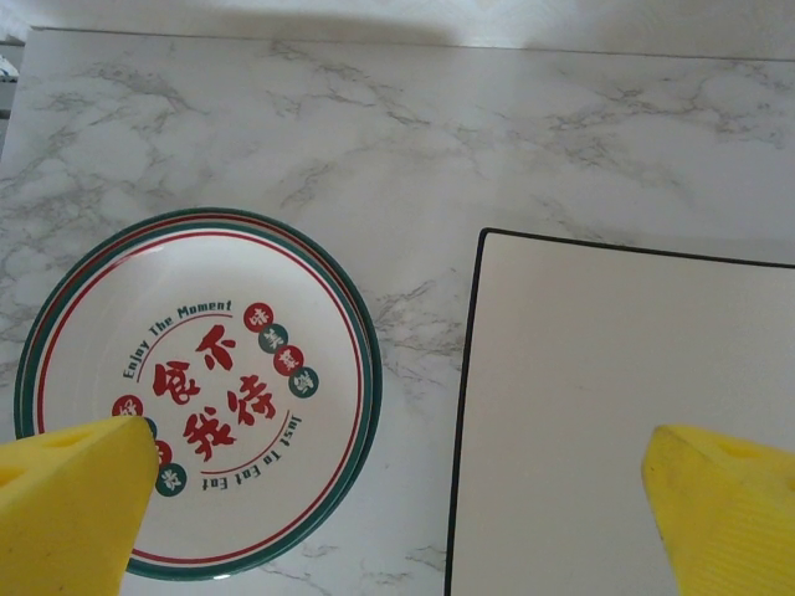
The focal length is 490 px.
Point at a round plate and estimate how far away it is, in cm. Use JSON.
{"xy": [211, 323], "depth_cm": 26.9}
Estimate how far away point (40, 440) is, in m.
0.08
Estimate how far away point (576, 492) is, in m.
0.28
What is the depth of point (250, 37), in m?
0.34
